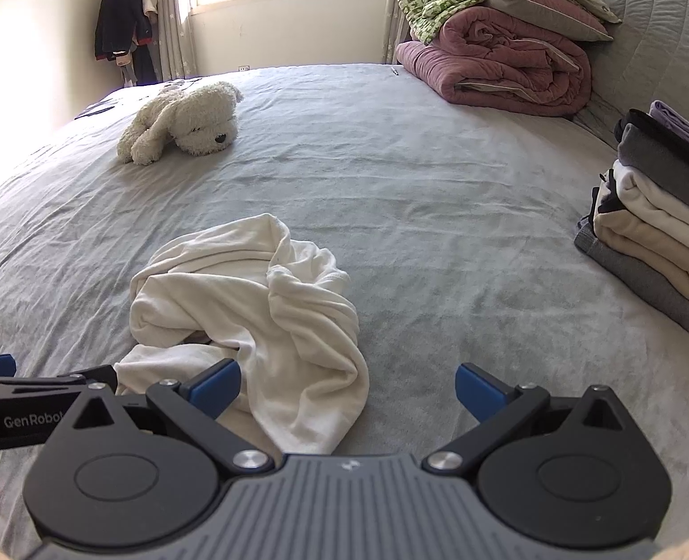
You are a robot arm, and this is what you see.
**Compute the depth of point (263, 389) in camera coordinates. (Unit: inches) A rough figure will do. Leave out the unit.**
8

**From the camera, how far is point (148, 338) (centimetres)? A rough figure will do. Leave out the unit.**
20

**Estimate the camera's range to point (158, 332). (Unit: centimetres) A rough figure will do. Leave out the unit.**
20

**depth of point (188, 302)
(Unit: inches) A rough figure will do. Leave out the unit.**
9

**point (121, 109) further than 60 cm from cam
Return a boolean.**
true

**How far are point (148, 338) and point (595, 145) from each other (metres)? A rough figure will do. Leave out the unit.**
0.93

